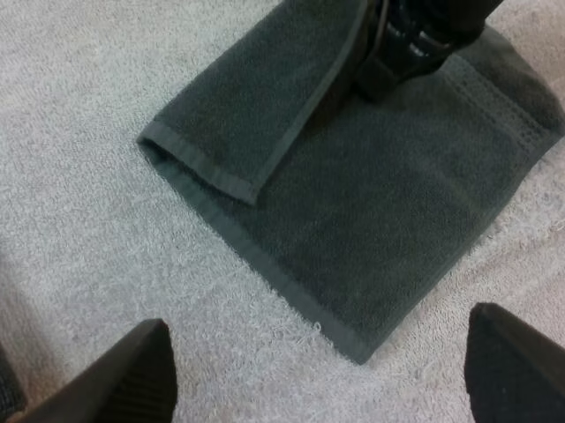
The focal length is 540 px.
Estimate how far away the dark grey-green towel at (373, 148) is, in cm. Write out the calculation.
Real size ≈ 19.5 cm
Edge pixels: (251, 30), (471, 242)
Apparent size = √((471 - 251)² + (242 - 30)²) = 306 px
Depth = focal length × real size / apparent size = 540 × 19.5 / 306 = 34.4 cm
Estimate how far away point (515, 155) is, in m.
0.37
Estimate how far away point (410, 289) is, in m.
0.32
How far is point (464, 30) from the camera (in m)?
0.27
